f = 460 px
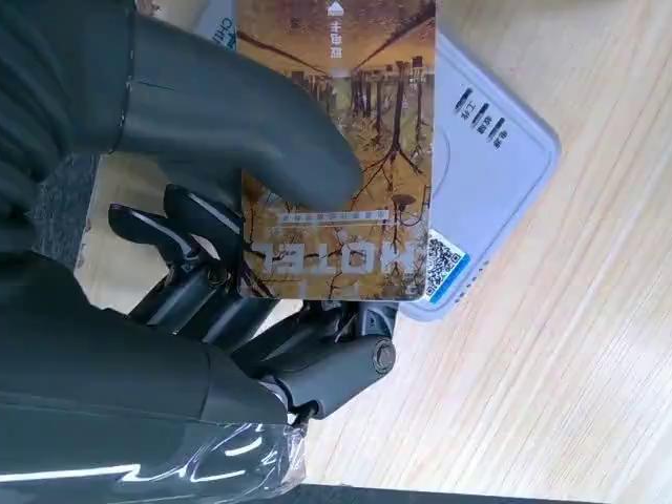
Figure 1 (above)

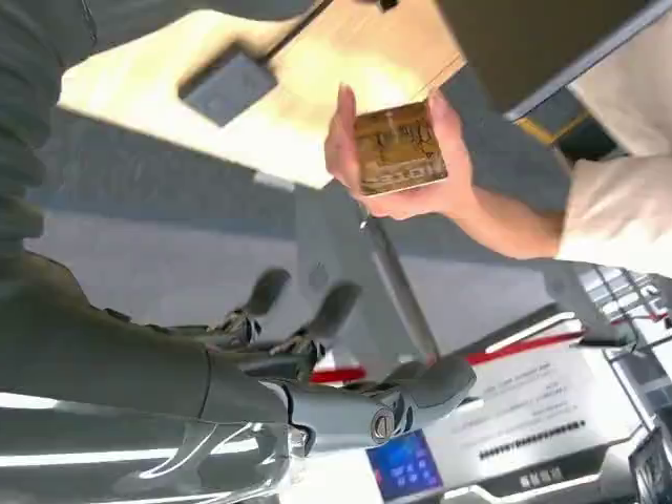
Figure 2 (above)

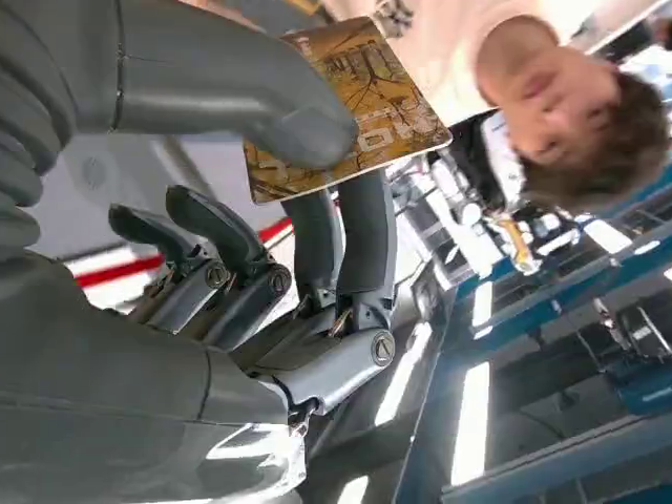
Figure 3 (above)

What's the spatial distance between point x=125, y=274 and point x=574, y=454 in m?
2.106
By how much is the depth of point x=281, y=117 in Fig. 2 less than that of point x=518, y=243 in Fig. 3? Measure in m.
1.475
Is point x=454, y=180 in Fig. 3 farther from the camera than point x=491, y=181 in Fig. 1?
yes
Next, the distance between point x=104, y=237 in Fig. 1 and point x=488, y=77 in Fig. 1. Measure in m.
0.147
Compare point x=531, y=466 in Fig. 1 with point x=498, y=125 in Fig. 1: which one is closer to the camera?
point x=498, y=125 in Fig. 1
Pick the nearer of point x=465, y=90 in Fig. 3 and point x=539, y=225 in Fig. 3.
point x=465, y=90 in Fig. 3
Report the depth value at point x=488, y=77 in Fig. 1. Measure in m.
0.146
